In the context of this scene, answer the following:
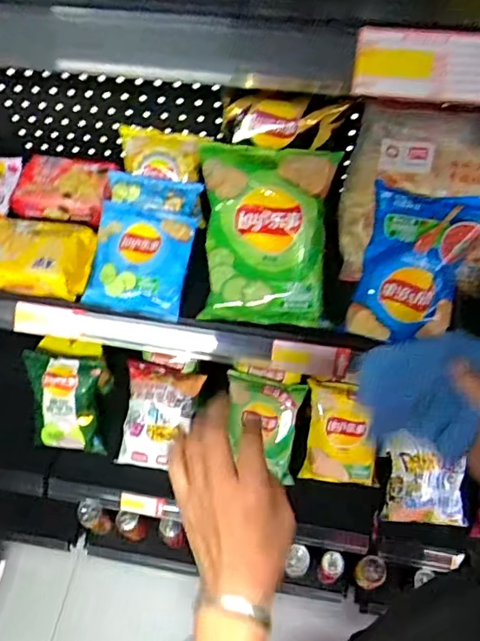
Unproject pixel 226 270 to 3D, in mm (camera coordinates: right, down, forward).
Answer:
(-16, -61, 667)

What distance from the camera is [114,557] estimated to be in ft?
4.629

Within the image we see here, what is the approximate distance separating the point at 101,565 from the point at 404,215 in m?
1.229

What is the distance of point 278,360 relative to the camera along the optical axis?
68.8 centimetres

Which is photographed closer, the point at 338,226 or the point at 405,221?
the point at 405,221

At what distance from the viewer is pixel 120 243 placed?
72.9 cm

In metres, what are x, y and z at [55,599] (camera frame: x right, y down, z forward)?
(-0.478, 0.724, 1.420)

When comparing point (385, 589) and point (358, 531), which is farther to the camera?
point (385, 589)

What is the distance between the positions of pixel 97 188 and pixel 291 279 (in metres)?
0.314

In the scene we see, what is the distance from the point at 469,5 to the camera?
0.389 m

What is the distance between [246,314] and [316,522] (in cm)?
61.7

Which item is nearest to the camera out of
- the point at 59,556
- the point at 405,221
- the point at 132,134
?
the point at 405,221

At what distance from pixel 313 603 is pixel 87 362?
845mm

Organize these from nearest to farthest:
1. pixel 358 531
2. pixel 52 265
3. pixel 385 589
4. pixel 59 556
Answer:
1. pixel 52 265
2. pixel 358 531
3. pixel 385 589
4. pixel 59 556

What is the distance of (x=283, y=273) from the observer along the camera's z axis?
0.650 metres

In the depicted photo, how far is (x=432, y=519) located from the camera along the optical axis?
1083 mm

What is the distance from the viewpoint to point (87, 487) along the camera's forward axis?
1172 mm

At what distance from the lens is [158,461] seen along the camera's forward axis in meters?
1.142

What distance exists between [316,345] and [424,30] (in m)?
0.403

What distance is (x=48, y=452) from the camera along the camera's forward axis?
120.5cm

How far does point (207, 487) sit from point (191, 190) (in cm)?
43.2

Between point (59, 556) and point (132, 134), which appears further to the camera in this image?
point (59, 556)

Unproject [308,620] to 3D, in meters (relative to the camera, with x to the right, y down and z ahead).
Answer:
(0.169, 0.742, 1.354)
